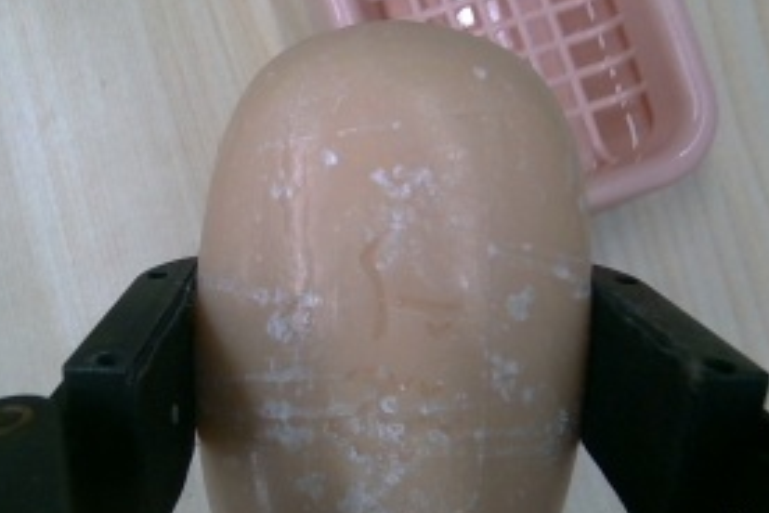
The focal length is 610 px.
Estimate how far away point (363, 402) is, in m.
0.072
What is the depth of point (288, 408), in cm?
7.4
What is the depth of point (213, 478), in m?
0.084
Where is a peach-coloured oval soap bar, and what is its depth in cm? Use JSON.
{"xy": [394, 291], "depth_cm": 7.2}
